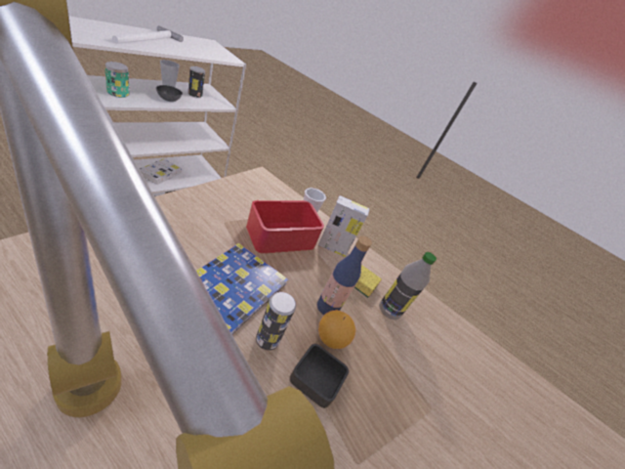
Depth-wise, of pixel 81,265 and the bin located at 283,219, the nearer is pixel 81,265.
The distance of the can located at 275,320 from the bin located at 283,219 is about 444 millimetres.
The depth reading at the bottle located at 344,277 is 715 millimetres.
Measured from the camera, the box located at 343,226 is 930 millimetres away.
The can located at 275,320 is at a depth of 616 millimetres.
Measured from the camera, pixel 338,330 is 692 millimetres away.
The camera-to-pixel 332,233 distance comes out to 953 millimetres.
